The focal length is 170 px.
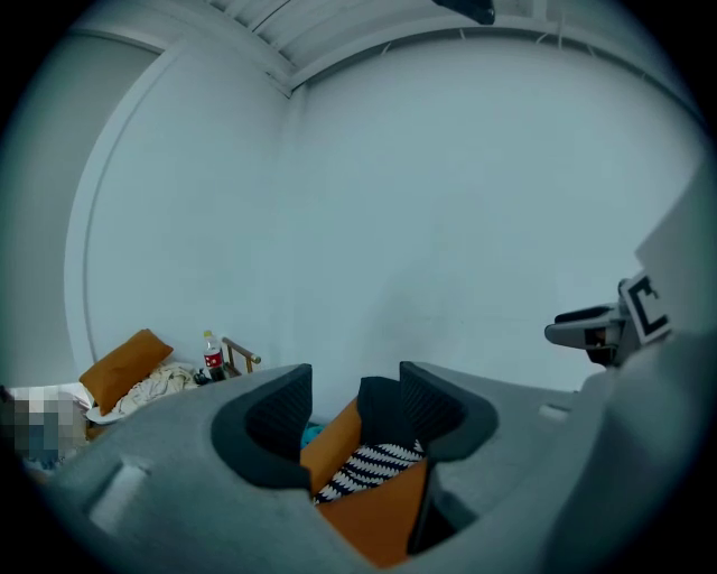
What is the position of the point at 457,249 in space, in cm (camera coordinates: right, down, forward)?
(36.0, -12.6, 55.7)

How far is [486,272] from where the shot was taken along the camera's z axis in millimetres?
511

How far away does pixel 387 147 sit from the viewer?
666mm

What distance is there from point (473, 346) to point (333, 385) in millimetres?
689

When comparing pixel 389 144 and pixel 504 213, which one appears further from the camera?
pixel 389 144

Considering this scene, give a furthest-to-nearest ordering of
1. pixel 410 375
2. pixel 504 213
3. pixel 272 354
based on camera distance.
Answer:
1. pixel 272 354
2. pixel 504 213
3. pixel 410 375

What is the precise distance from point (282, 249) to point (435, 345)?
3.144ft

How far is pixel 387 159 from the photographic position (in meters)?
0.67

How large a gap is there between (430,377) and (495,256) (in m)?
0.63

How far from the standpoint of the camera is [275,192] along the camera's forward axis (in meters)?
0.95

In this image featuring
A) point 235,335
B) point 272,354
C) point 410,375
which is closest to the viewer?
point 410,375

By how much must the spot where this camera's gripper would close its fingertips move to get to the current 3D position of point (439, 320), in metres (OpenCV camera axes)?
(0.296, 0.081, 0.479)

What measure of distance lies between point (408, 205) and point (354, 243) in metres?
0.28

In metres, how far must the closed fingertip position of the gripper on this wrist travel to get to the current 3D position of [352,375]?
0.75

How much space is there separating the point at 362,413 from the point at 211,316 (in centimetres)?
82.6

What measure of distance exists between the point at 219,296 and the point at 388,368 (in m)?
0.88

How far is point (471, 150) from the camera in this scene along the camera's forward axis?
500 mm

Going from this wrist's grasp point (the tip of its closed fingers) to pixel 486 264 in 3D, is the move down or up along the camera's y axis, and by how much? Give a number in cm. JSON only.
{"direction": "up", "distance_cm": 12.4}

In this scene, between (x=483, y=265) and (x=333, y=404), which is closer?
(x=483, y=265)

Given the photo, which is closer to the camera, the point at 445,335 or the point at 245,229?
the point at 445,335

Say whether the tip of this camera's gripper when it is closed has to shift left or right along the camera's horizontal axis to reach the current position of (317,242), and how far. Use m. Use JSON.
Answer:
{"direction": "left", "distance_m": 0.218}

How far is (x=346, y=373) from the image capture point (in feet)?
2.53

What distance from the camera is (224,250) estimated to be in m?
0.72

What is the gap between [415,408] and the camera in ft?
0.24

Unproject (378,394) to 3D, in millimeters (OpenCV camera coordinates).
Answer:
(83, 460, 633)

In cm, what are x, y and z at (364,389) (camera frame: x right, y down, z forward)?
(2.7, 45.7, 66.3)

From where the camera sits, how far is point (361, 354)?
0.74 meters
